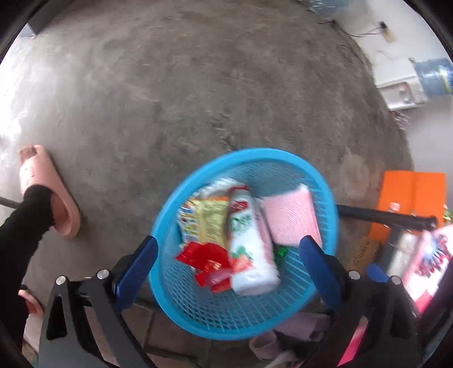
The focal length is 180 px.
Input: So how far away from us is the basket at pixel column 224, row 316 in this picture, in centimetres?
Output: 20.7cm, roughly.
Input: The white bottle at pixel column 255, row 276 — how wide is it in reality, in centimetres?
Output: Looks like 6.1cm.
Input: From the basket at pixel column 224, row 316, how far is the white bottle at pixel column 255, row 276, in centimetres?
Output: I'd say 8.3cm.
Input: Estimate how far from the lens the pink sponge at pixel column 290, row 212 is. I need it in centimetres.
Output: Estimated at 25.1cm.
